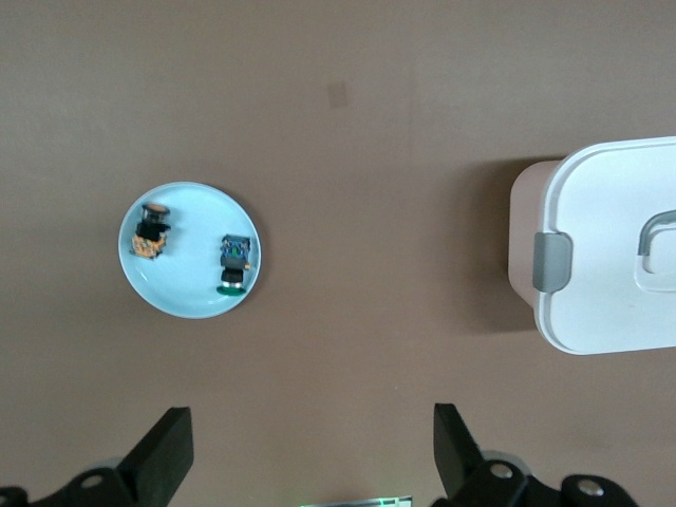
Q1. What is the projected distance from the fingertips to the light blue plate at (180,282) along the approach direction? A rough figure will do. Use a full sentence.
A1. The forward distance from the fingertips along the gripper's pointing direction to the light blue plate at (180,282) is 16in.

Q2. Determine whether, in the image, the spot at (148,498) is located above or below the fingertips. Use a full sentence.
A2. The spot at (148,498) appears below the fingertips in the image.

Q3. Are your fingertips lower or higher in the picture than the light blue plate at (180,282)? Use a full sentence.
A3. In the picture, the fingertips appear lower than the light blue plate at (180,282).

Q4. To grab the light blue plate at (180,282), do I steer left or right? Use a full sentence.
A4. To bring the tool in line with the light blue plate at (180,282), nudge it left.

